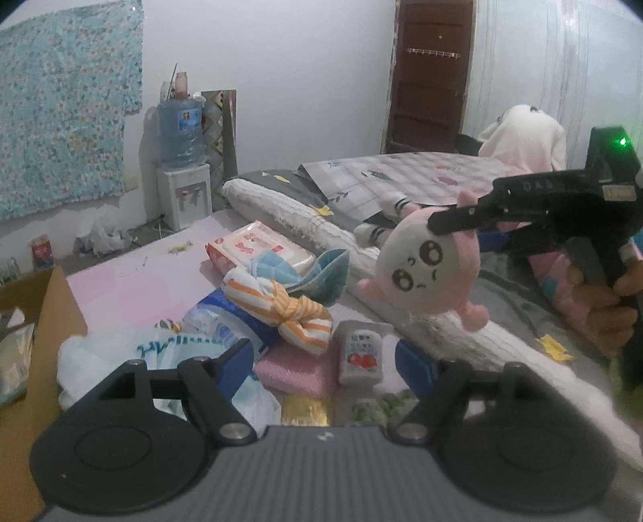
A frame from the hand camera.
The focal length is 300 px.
How far back from the lens is the spot at (188,142)? 1.42 meters.
Which has the larger distance to the camera, the spot at (233,41) or the spot at (324,342)? The spot at (233,41).
Depth of the spot at (457,132) from the viewer? 2.27 meters.
What's the distance to the spot at (310,73) from the camera position? 1.93 meters.
